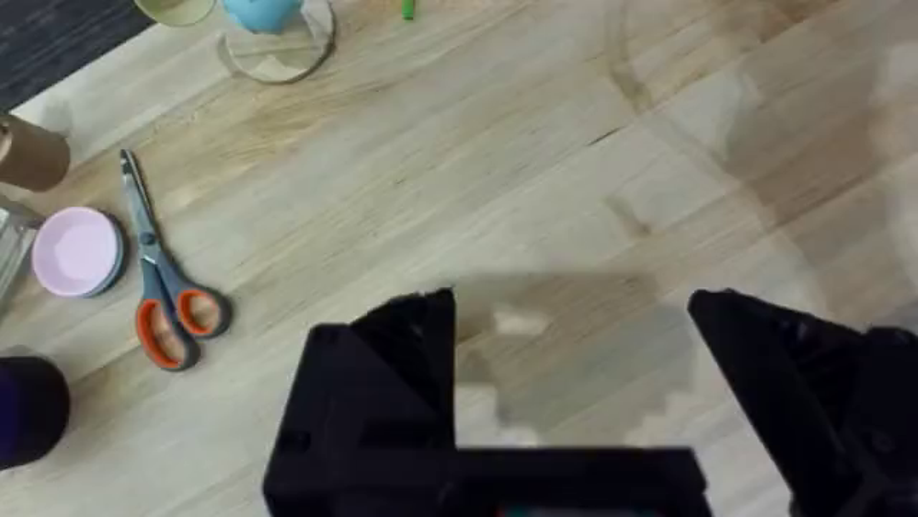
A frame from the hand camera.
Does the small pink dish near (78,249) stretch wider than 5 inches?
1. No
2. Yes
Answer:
1
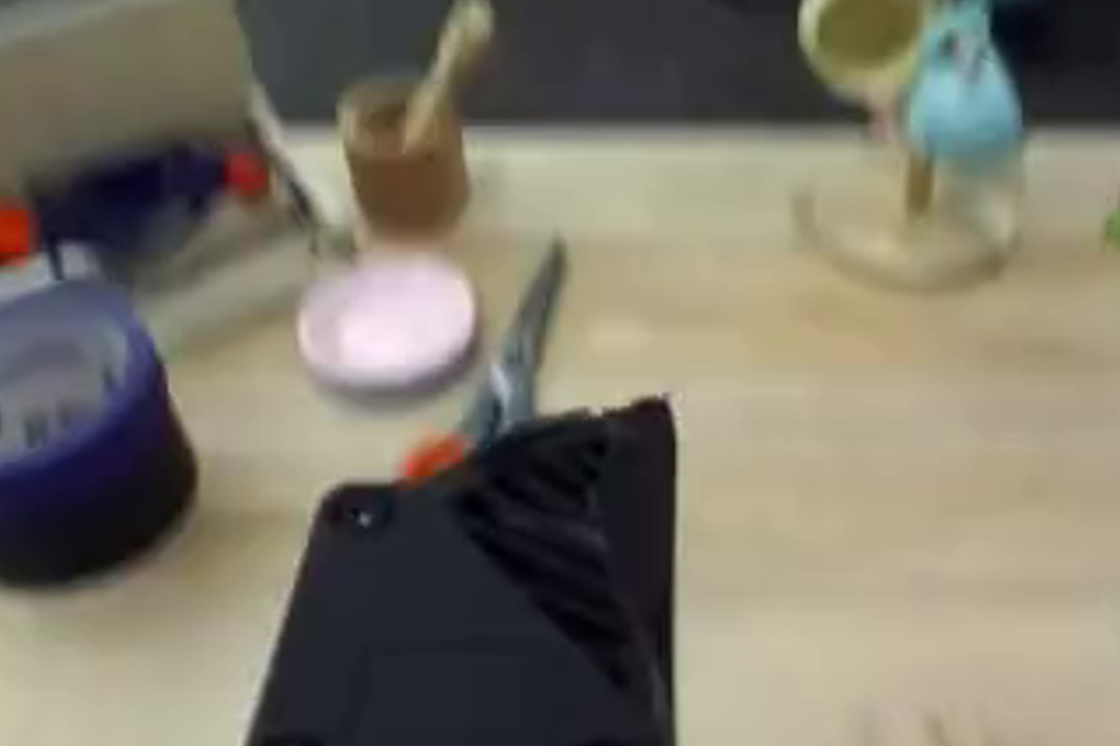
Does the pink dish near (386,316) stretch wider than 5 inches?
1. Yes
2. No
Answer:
2
